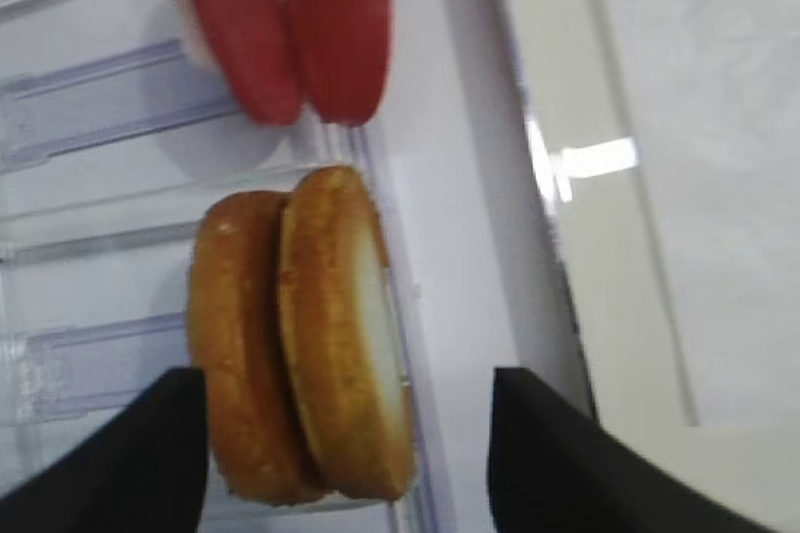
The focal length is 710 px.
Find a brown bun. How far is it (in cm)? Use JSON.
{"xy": [336, 317], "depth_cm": 16.7}
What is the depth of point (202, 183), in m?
0.287
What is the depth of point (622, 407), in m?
0.242
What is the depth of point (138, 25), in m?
0.296
